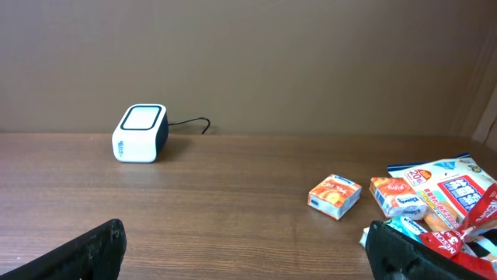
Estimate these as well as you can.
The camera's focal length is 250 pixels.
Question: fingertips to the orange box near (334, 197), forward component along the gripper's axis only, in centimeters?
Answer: About 22.6 cm

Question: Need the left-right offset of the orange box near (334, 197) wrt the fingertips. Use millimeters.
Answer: 126 mm to the right

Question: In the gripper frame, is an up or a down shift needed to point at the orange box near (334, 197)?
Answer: Down

